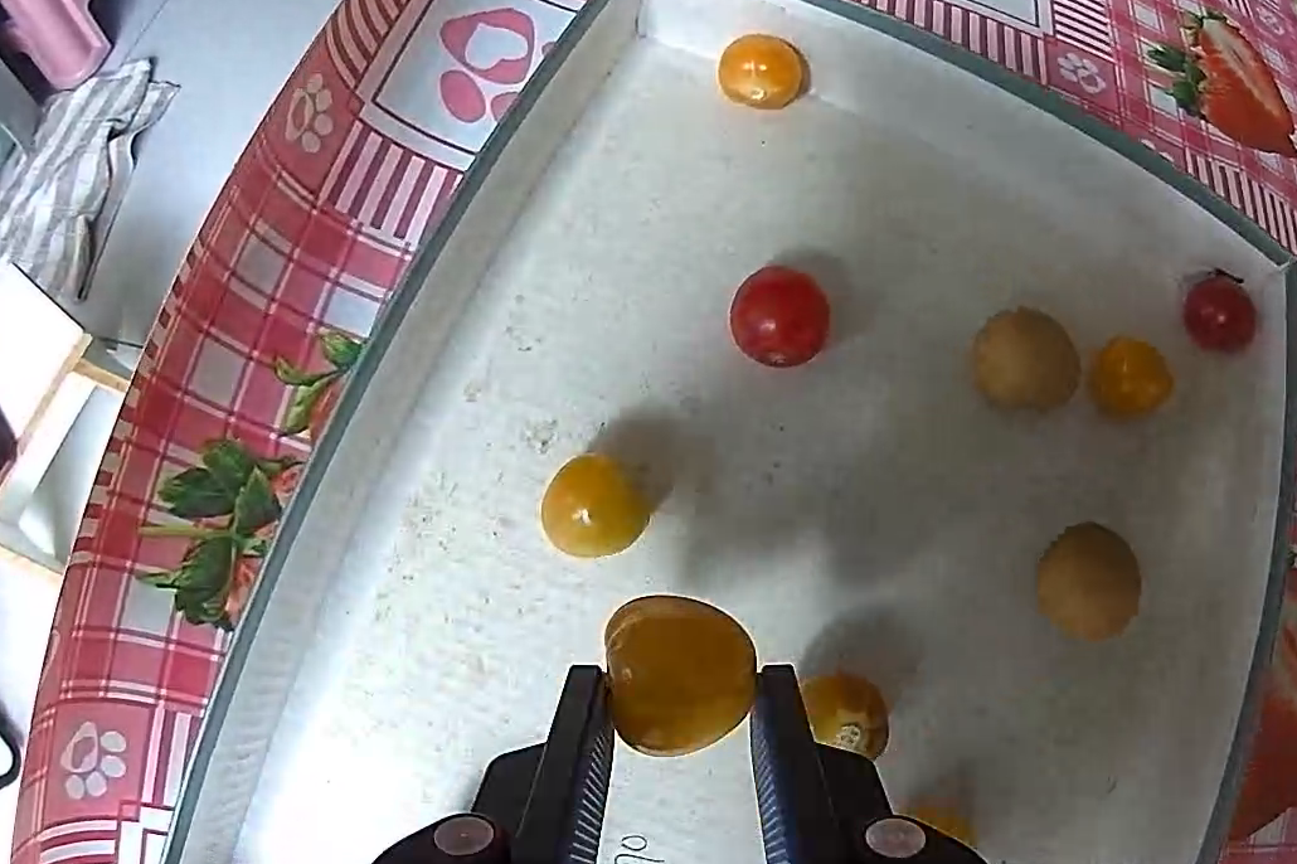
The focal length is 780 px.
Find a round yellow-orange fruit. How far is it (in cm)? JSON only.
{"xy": [680, 674], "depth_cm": 10.9}
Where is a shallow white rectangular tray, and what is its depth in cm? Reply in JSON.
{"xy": [942, 121], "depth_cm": 19.2}
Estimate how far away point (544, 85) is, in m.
0.159
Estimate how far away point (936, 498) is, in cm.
17.5
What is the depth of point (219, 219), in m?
0.129
